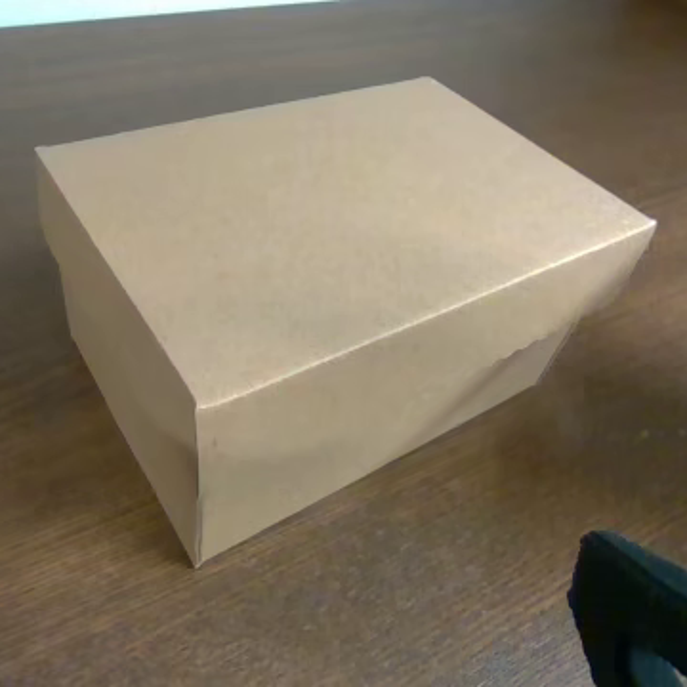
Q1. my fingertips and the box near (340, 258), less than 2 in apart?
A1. No

